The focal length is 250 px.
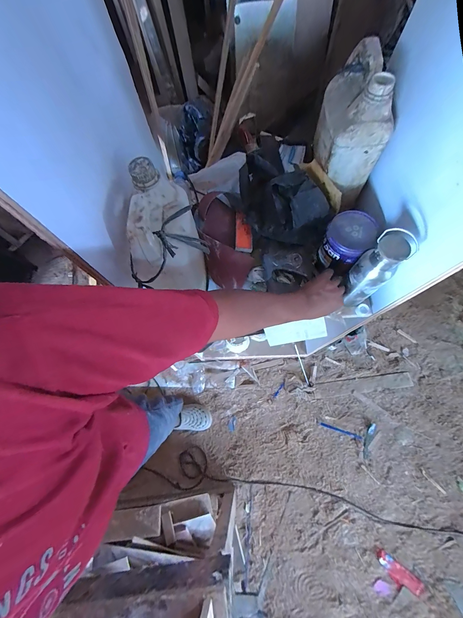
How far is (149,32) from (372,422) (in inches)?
102.90

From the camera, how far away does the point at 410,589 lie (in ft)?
3.524

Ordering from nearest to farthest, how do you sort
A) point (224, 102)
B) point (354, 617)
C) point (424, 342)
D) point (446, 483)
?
point (224, 102), point (354, 617), point (446, 483), point (424, 342)

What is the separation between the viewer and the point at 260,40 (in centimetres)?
155.1

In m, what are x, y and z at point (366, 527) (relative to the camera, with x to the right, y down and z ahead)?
(0.616, 0.999, 1.148)

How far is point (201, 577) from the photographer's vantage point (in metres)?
0.538

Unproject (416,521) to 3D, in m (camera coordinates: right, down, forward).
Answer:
(0.846, 0.973, 1.146)

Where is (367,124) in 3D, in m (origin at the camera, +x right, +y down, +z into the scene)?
(0.258, -0.350, 0.480)

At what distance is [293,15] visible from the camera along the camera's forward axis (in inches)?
56.62

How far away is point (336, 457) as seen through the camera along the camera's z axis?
49.04 inches

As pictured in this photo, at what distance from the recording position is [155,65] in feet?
6.058

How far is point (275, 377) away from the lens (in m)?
1.384

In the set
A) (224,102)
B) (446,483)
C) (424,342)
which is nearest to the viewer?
(224,102)

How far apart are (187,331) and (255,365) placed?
113.9 cm

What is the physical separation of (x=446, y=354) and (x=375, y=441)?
0.632m

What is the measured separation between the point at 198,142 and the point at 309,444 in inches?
55.95

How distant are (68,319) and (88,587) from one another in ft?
2.496

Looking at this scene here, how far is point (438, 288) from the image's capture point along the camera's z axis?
1.528 meters

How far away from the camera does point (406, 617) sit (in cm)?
104.9

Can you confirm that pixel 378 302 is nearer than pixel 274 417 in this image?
Yes

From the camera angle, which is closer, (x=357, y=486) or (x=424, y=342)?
(x=357, y=486)

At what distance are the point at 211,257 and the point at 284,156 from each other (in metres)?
0.391

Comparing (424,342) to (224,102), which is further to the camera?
(424,342)
